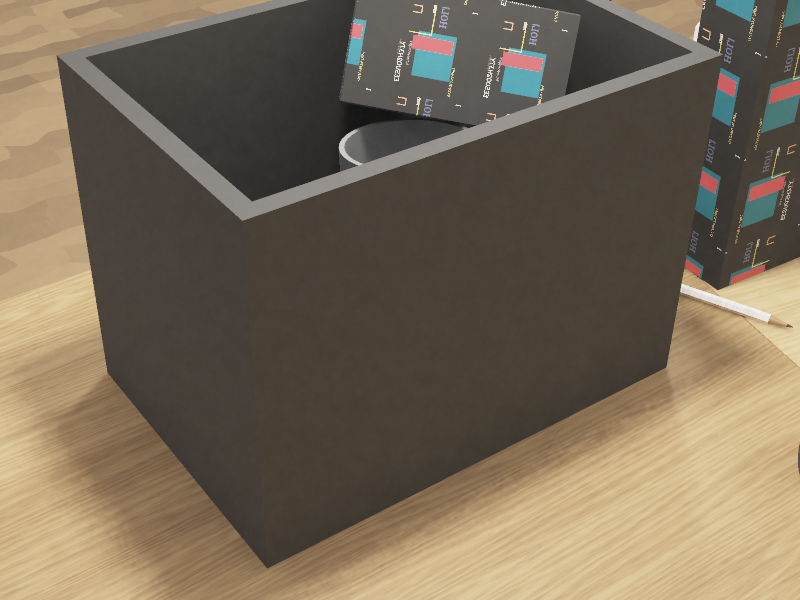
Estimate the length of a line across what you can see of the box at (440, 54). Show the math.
True size ≈ 12.4 cm
Edge pixels: (349, 39), (568, 77)
Size in the image = √((568 − 349)² + (77 − 39)²) = 222 px
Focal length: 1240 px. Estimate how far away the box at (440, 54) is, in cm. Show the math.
Distance = focal length × true size / size in the image = 1240 × 12.4 / 222 = 69.3 cm
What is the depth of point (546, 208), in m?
0.654
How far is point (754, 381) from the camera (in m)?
0.797
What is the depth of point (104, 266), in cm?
72.3
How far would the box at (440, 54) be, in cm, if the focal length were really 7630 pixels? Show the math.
Distance = focal length × true size / size in the image = 7630 × 12.4 / 222 = 426.2 cm
